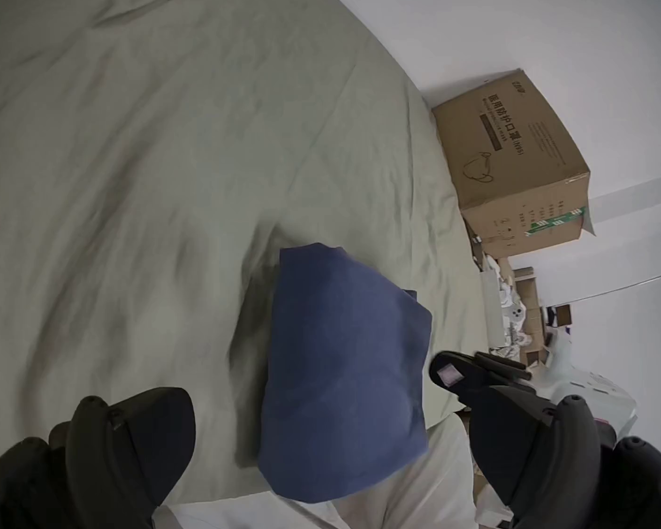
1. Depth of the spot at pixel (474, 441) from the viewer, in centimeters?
Around 7.3 cm.
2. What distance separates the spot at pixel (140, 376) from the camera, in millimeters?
Around 113 mm.
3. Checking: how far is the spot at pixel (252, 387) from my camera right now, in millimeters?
Around 167 mm.
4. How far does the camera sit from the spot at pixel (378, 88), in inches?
Around 20.6 in.
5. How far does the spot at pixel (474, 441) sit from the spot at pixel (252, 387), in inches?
Around 5.7 in.
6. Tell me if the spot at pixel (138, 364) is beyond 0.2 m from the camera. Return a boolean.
False
